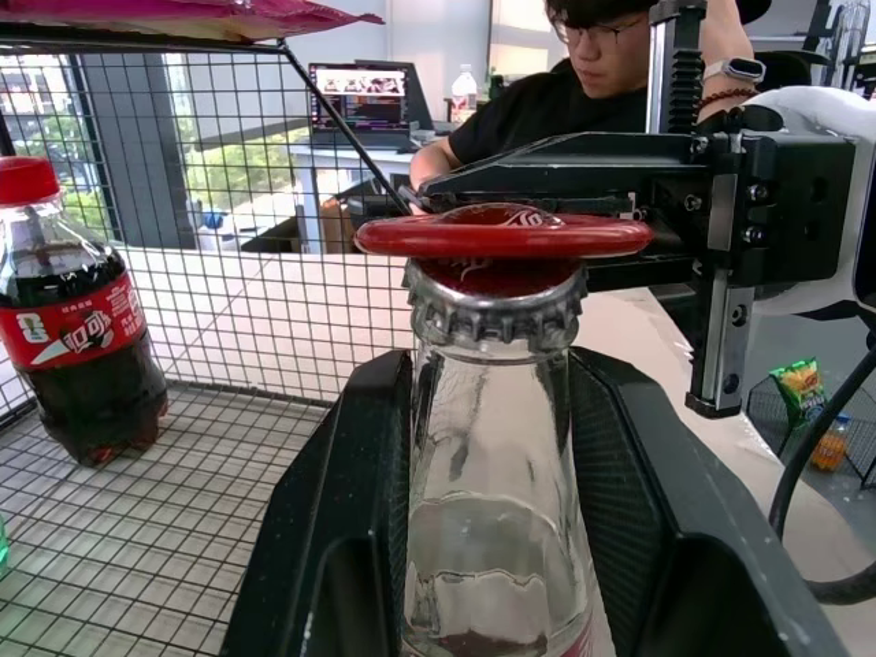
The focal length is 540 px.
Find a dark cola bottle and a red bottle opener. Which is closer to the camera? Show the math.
Dark cola bottle: at (73, 322), depth ≈ 24.6 cm
Red bottle opener: at (505, 237), depth ≈ 7.5 cm
Depths: 7.5 < 24.6
Answer: red bottle opener
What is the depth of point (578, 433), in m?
0.090
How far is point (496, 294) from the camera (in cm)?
7.5
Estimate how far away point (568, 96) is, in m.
0.894
